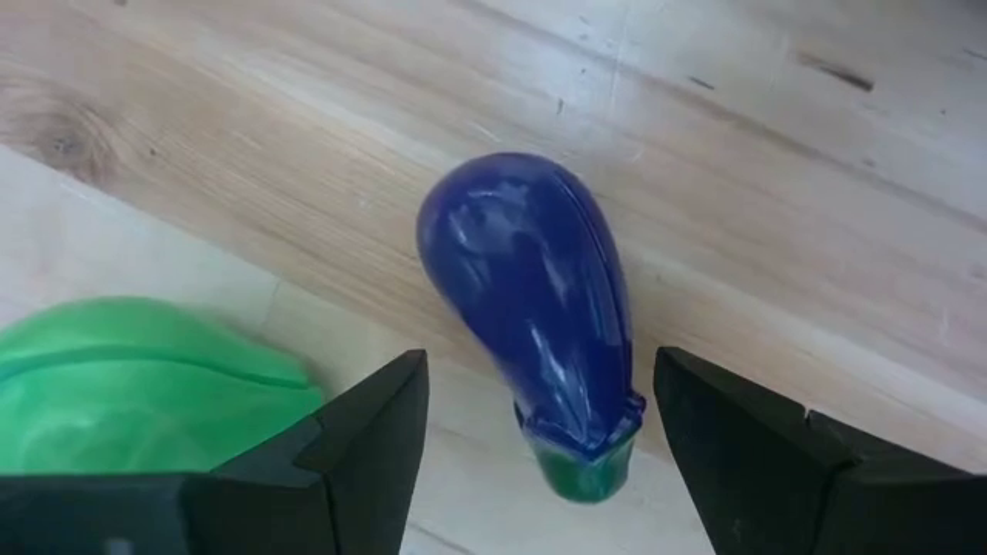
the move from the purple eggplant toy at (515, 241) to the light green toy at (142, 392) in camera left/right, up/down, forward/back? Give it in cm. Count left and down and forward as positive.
[6.6, 2.6, 0.1]

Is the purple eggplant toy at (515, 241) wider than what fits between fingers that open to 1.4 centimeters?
Yes.

